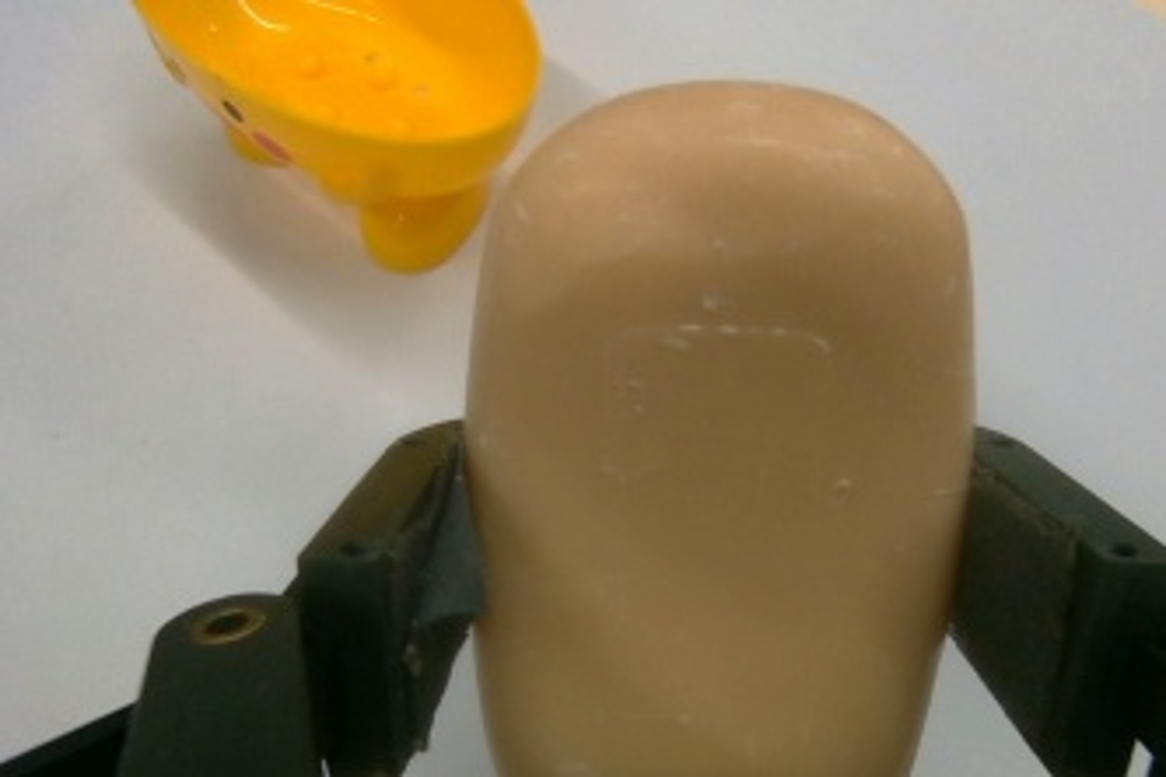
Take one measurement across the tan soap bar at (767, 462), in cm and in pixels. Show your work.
Real size: about 5.4 cm
Edge pixels: (470, 462), (968, 462)
Size in the image = 968 - 470 = 498 px
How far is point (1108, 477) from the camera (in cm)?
20.2
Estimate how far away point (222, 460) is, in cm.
18.6
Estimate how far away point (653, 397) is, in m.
0.075
